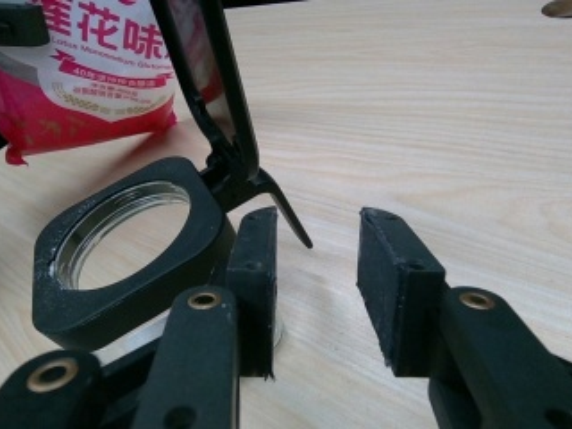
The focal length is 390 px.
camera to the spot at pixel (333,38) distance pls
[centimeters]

Roughly 44.1cm.

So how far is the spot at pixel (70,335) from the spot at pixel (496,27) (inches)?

Roughly 16.1in in a straight line.

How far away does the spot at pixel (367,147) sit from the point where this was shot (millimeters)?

The spot at pixel (367,147) sits about 278mm away.

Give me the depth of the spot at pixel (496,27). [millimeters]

The depth is 356mm.

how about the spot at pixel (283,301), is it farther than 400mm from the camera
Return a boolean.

false

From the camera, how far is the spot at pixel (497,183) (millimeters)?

Looks like 222mm.

